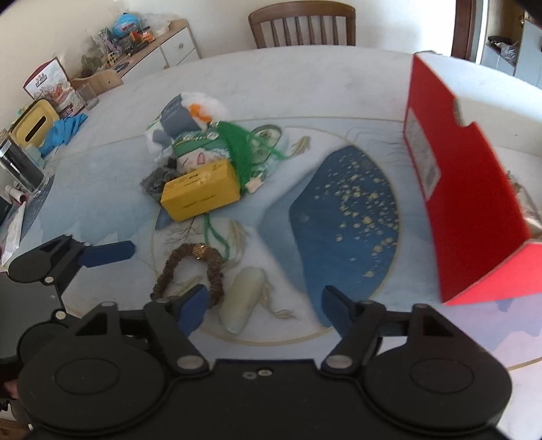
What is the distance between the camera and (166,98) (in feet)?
1.415

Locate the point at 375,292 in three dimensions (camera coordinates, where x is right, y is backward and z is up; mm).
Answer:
(85, -180, -48)

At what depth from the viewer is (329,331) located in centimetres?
17.3

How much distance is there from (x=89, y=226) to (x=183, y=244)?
18.0cm

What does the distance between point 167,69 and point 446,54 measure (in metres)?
1.277

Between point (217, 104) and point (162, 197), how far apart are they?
13.1 cm

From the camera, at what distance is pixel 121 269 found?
0.239 meters

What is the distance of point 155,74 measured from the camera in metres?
0.550

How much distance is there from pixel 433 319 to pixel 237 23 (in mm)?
1330

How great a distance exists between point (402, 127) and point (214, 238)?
10.33 inches

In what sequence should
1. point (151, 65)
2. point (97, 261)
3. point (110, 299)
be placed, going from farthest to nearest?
1. point (151, 65)
2. point (110, 299)
3. point (97, 261)

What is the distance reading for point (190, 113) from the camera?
272mm

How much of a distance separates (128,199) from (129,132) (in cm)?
18.7

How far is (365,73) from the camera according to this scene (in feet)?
1.138

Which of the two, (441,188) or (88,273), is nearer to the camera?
(441,188)

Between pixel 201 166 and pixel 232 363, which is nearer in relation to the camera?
pixel 232 363

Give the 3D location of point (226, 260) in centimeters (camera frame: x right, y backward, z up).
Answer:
(-3.5, -22.1, -2.6)

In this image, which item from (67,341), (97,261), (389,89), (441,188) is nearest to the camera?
(67,341)

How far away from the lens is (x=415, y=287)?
6.83 inches

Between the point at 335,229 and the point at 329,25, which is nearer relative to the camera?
the point at 335,229

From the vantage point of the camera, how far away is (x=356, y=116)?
289 millimetres

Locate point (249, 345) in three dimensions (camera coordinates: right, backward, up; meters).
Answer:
(-0.013, -0.179, -0.088)

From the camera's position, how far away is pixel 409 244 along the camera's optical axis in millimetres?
193
